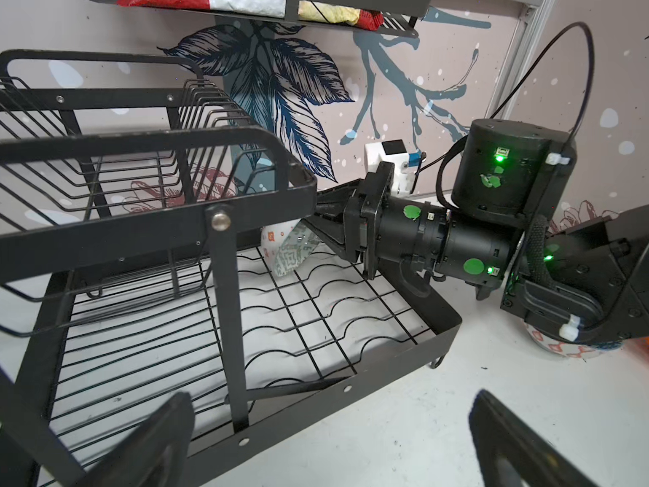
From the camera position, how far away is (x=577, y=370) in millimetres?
367

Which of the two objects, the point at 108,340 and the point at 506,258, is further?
the point at 108,340

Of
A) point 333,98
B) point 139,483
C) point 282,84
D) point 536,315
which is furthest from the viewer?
point 333,98

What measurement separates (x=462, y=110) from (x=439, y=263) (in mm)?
607

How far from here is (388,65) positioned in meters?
0.566

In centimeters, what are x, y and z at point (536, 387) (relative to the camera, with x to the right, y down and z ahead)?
(26.1, 16.5, 34.5)

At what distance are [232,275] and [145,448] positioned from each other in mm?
80

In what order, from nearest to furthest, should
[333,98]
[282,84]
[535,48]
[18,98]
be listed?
[18,98] → [282,84] → [333,98] → [535,48]

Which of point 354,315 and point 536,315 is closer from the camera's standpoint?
point 536,315

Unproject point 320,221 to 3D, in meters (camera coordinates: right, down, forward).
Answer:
(-0.004, -0.021, 0.281)

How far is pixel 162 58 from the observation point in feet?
0.984

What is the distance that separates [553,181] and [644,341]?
42.8cm

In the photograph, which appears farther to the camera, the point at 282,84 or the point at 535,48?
the point at 535,48

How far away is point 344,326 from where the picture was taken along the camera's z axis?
1.207 ft

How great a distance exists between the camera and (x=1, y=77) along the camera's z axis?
0.841 feet

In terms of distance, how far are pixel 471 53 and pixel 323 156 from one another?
0.398 meters

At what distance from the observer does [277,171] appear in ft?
0.462

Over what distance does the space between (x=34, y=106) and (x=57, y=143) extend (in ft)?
0.902

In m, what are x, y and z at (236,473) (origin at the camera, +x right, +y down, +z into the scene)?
(-0.079, 0.193, 0.259)

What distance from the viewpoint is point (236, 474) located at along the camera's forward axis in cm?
25.9

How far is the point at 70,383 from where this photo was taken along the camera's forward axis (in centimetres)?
29.0

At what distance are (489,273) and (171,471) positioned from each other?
9.25 inches

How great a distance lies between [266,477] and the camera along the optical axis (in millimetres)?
258
